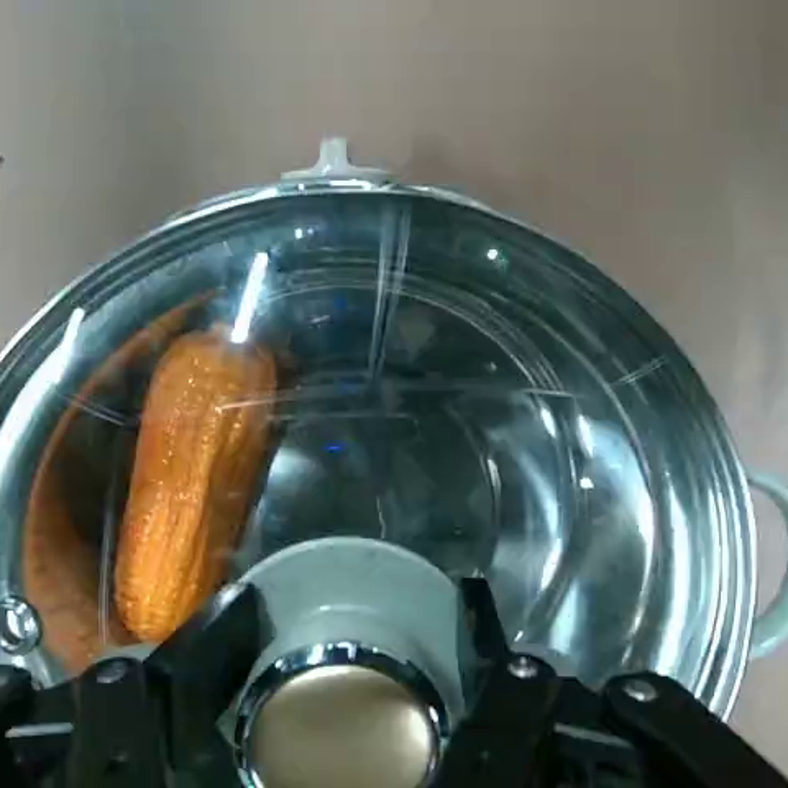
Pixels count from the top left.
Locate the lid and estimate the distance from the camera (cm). 403,396, 27.3 cm
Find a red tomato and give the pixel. This photo doesn't show any red tomato.
